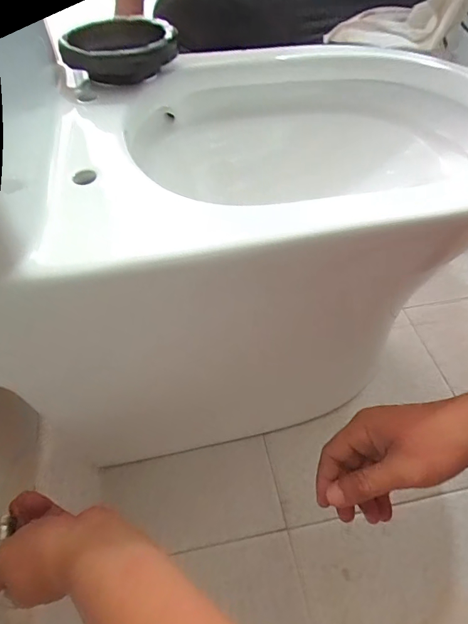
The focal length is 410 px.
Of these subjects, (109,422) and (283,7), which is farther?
(283,7)

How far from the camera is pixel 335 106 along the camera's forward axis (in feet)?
1.658

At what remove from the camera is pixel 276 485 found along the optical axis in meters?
0.533

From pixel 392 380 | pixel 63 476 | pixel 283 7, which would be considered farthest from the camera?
pixel 283 7

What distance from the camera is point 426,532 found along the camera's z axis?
0.494m

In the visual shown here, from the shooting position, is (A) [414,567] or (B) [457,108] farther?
(A) [414,567]

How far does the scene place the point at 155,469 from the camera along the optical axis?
536 millimetres

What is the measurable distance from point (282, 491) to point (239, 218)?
38.6 centimetres

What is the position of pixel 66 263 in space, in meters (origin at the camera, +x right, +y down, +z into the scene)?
(-0.151, -0.043, 0.365)

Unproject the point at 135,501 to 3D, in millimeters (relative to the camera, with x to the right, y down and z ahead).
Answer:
(-124, 237, 509)

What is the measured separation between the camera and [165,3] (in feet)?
2.716

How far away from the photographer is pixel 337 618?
0.445 meters

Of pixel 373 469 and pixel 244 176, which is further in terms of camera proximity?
pixel 244 176

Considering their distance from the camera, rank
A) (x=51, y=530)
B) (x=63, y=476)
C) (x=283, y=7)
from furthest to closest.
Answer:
(x=283, y=7), (x=63, y=476), (x=51, y=530)

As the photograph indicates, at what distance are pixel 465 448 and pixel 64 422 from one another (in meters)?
0.436

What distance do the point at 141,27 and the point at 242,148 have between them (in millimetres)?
162

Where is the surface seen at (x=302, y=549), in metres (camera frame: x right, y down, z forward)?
(0.082, 0.285, 0.487)

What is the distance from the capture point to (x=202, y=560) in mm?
477

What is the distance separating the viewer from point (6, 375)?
474 millimetres

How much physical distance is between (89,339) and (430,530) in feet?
1.552

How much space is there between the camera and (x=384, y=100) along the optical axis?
49.5cm

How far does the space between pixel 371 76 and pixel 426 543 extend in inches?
22.02

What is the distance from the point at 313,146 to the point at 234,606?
55.3cm
